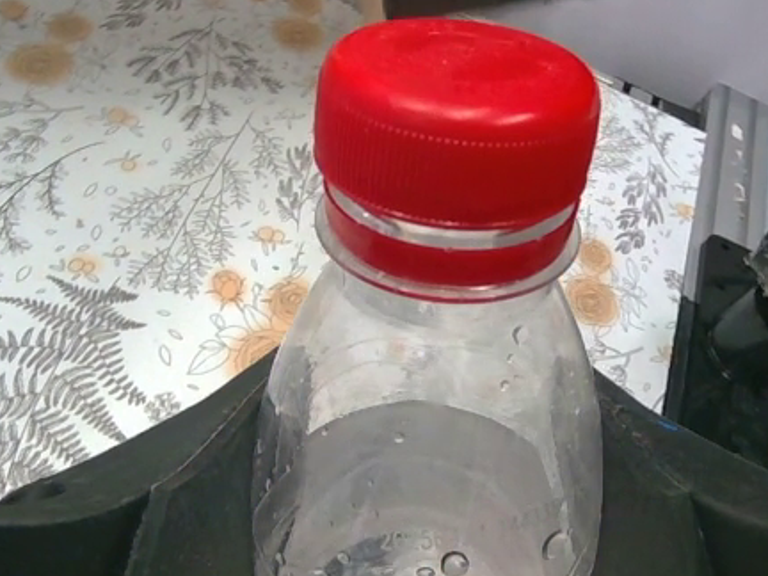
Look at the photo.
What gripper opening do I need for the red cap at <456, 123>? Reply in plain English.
The span of the red cap at <456, 123> from edge to edge is 1.1 inches.

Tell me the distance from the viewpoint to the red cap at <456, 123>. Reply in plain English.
The image puts the red cap at <456, 123> at a depth of 2.6 inches.

